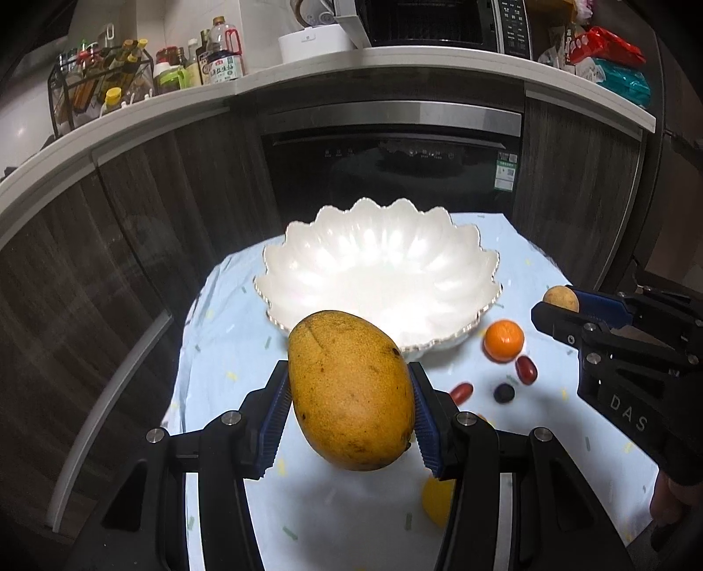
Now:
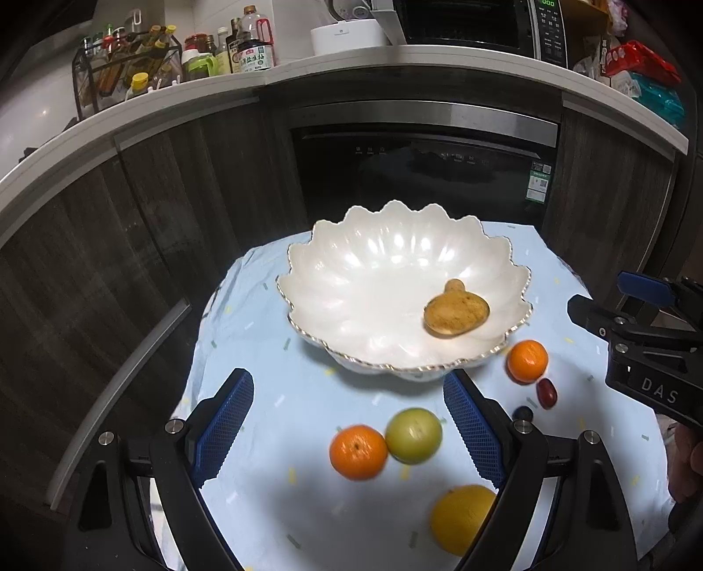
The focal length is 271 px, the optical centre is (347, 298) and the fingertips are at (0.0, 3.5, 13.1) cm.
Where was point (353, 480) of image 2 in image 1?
[340, 468]
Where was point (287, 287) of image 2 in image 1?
[264, 287]
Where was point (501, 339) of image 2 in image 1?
[472, 319]
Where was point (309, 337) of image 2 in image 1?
[287, 331]
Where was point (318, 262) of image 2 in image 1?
[292, 262]
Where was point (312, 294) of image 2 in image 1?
[288, 292]
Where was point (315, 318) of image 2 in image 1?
[293, 313]
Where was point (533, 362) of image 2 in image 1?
[508, 340]
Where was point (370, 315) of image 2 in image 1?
[345, 307]
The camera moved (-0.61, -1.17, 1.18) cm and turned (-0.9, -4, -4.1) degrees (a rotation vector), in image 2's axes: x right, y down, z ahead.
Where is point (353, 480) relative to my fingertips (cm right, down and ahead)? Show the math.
In image 1: (340, 468)
Lens distortion: too large to triangulate
Depth by eye ≈ 18.7 cm
Right of the camera ≈ 0.5 cm
Down from the camera ≈ 15.1 cm
Offset = (right, down, depth) - fingertips = (0.5, 15.1, 18.7) - (0.0, 3.5, 13.1) = (0.5, 11.6, 5.6) cm
Is that point where the fingertips would close? no
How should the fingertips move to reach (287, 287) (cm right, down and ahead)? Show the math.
In image 1: (264, 287)
Lens distortion: small
Without the rotation = (264, 287) rotated by (0.9, 4, 4.1) degrees = (285, 278)
Shift in y = 278 - 287 = -9 px, too small to triangulate
Depth by eye ≈ 28.3 cm
Right of the camera = (x - centre x) · depth / focal length = (287 - 347) · 28.3 / 271 = -6.3 cm
Down from the camera = (y - centre y) · depth / focal length = (287 - 298) · 28.3 / 271 = -1.1 cm
Offset = (right, down, depth) - fingertips = (-6.3, -1.1, 28.3) - (0.0, 3.5, 13.1) = (-6.3, -4.6, 15.2) cm
Is that point where the fingertips would close? no
